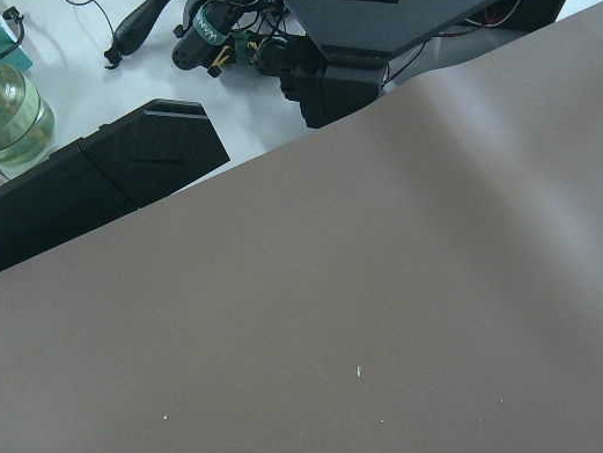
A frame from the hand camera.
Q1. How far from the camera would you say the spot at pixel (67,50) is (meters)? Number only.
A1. 0.698

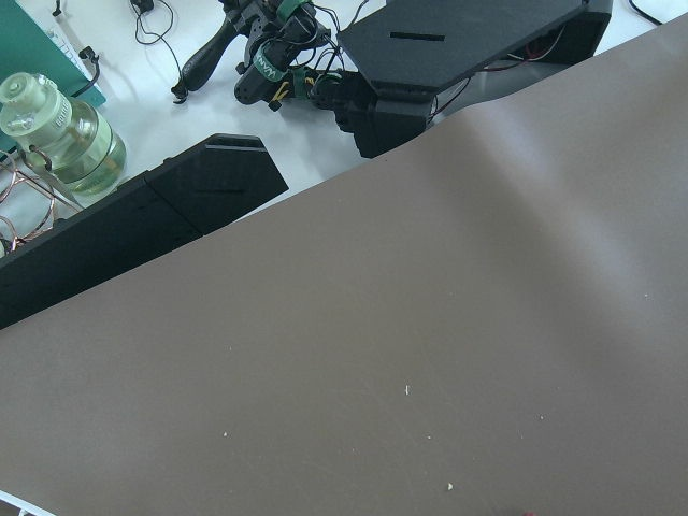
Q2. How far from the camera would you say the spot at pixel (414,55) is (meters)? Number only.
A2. 0.468

